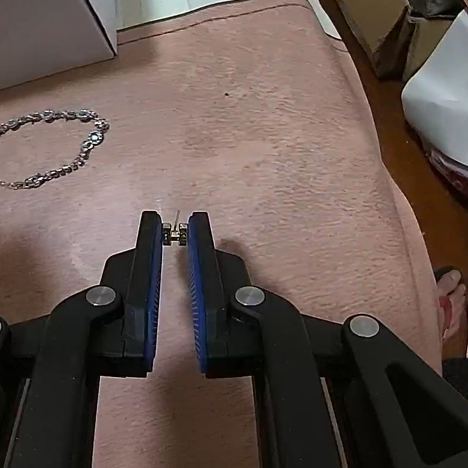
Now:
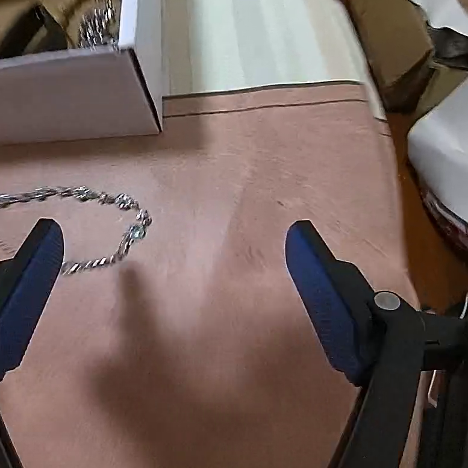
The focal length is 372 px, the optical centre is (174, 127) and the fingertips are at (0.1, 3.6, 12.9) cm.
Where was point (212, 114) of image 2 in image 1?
[160, 35]
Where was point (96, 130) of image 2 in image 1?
[60, 61]
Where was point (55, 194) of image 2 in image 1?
[27, 121]
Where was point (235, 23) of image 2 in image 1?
out of view
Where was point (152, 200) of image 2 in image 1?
[109, 110]
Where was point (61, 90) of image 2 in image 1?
[19, 14]
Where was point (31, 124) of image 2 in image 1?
[3, 61]
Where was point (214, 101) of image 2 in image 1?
[162, 25]
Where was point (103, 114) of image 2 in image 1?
[60, 38]
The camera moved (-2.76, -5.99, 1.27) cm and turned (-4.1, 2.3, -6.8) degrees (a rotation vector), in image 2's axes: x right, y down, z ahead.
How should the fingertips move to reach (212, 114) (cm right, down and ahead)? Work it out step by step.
Match in image 1: (160, 35)
Lens distortion: small
Corrected for the turn = (160, 35) rotated by (4.1, -2.3, 6.8) degrees = (157, 4)
Disparity in y = 4 − 114 = -110 px
Pixels from centre = 4 − 127 = -123 px
Depth = (focal length × move down − pixels from centre × move ahead) ÷ disparity = (372 × (-5.99) − (-123) × 1.27) ÷ (-110) = (-2228.28 − (-156.21)) ÷ (-110) = -2072.07 ÷ (-110) = 18.8 cm
Right of the camera = (x − centre x) × depth ÷ focal length = (212 − 174) × 18.8 ÷ 372 = 1.9 cm
Down from the camera = (y − centre y) × depth ÷ focal length = (114 − 127) × 18.8 ÷ 372 = -0.7 cm
Offset = (right, down, depth) − fingertips = (1.9, -0.7, 18.8) − (0.1, 3.6, 12.9) = (1.8, -4.3, 5.9) cm
Between the fingers? no
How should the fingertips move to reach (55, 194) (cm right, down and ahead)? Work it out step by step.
Match in image 1: (27, 121)
Lens distortion: small
Corrected for the turn = (27, 121) rotated by (4.1, -2.3, 6.8) degrees = (12, 75)
Disparity in y = 75 − 194 = -119 px
Pixels from centre = 75 − 127 = -52 px
Depth = (focal length × move down − pixels from centre × move ahead) ÷ disparity = (372 × (-5.99) − (-52) × 1.27) ÷ (-119) = (-2228.28 − (-66.04)) ÷ (-119) = -2162.24 ÷ (-119) = 18.2 cm
Right of the camera ≈ -6.1 cm
Down from the camera ≈ 3.4 cm
Offset = (right, down, depth) − fingertips = (-6.1, 3.4, 18.2) − (0.1, 3.6, 12.9) = (-6.2, -0.2, 5.3) cm
Between the fingers? no
